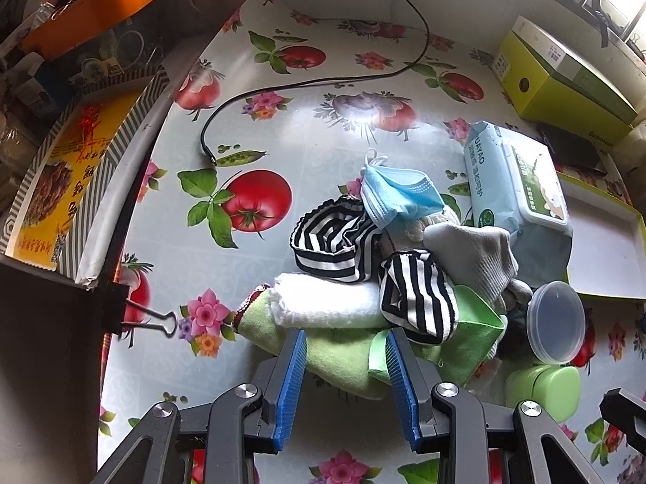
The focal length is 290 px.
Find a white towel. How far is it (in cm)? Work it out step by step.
Location: (326, 300)
Endpoints: (270, 301), (379, 301)
Span in pixels = 379 - 270 = 109 px
Actual span: about 7.3 cm
Distance = focal length * actual span / span in pixels = 290 * 7.3 / 109 = 19.4 cm
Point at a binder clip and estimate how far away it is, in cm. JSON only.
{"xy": [116, 308], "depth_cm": 21.1}
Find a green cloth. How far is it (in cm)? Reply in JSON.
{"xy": [345, 360], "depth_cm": 17.3}
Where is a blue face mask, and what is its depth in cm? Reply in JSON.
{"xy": [400, 194], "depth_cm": 20.2}
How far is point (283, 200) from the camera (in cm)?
25.8
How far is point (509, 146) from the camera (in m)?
0.228
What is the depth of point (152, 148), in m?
0.294
